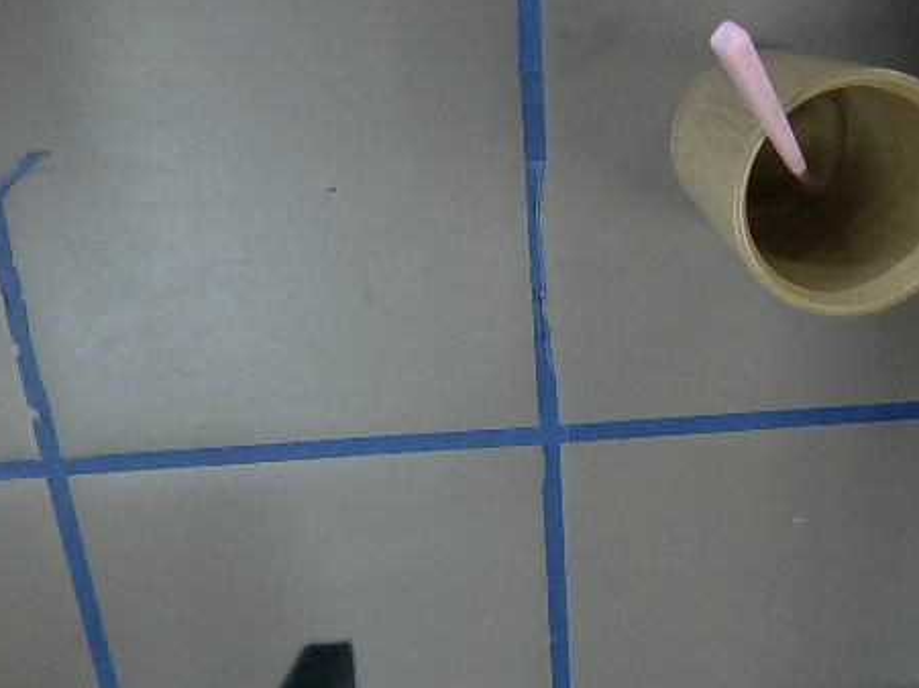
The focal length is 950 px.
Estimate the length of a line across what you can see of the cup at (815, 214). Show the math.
Actual span ≈ 8.0 cm
Endpoints: (799, 308), (842, 61)
Span in pixels = √((842 − 799)² + (308 − 61)²) = 251 px
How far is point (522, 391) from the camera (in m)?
0.463
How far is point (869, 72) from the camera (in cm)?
29.6
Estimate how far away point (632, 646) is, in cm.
51.6
